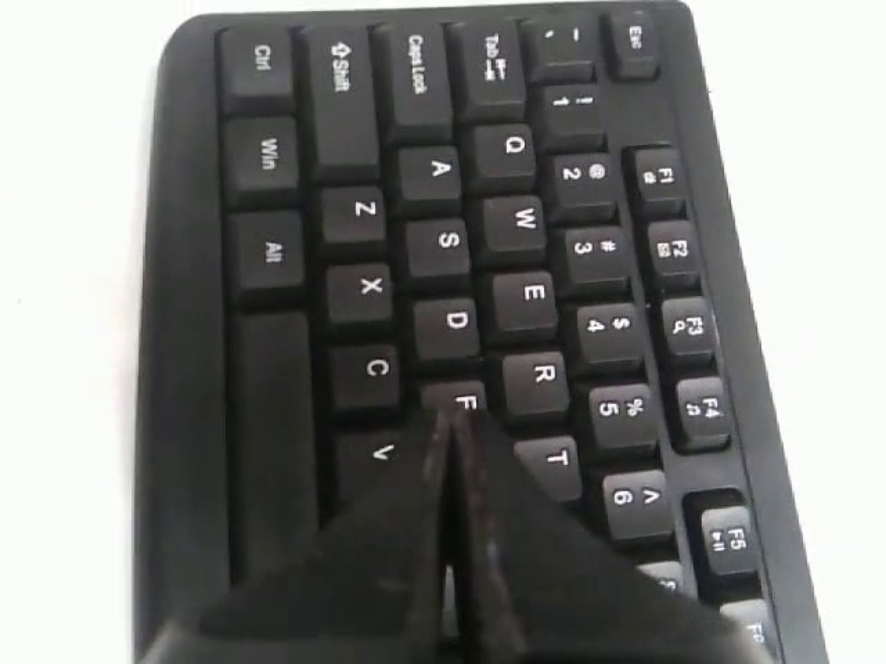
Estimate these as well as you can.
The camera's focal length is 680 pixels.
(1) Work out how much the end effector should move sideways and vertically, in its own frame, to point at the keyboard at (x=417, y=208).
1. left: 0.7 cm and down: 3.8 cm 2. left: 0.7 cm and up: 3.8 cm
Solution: 2
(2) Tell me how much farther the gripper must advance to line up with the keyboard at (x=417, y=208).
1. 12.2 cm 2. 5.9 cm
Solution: 2
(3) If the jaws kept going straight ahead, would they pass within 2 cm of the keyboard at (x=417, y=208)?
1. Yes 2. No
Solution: 2
